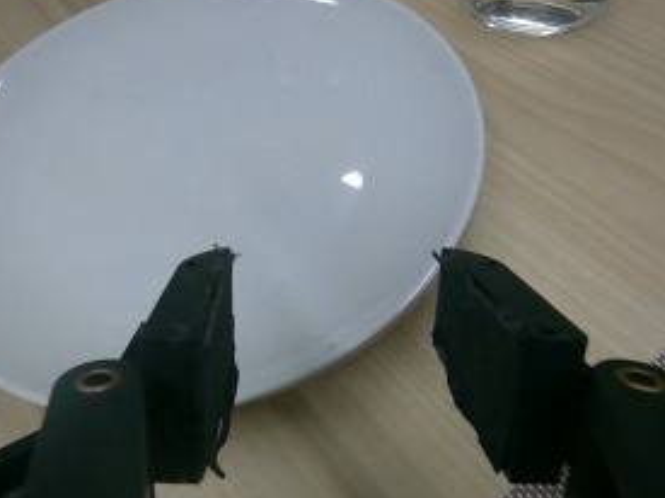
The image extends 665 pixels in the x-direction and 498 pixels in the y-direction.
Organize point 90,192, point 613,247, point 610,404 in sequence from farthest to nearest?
point 90,192, point 613,247, point 610,404

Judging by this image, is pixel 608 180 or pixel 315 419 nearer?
pixel 315 419

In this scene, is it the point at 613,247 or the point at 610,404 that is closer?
the point at 610,404

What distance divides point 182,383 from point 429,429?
0.315ft

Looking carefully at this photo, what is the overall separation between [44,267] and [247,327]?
0.08 metres

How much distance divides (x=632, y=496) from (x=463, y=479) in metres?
0.09

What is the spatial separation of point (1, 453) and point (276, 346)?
9.4 centimetres

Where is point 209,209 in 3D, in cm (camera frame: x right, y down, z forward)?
(-4.5, -1.5, 19.0)

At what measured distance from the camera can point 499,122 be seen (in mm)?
208

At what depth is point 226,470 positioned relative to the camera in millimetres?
144

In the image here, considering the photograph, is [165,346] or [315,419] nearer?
[165,346]

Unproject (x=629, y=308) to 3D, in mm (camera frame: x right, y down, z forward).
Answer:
(88, 18, 163)

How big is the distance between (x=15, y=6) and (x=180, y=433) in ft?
1.02

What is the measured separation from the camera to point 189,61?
0.23 metres

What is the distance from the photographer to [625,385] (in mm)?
69

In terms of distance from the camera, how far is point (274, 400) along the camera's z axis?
6.05 inches

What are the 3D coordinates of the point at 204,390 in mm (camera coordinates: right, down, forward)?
(-18, 20, 71)

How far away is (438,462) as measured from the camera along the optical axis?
0.14 m

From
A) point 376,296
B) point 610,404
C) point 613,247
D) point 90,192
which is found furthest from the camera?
point 90,192

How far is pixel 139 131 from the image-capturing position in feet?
0.70

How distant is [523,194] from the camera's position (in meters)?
0.19

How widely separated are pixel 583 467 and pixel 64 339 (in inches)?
5.63

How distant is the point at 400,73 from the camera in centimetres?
20.4
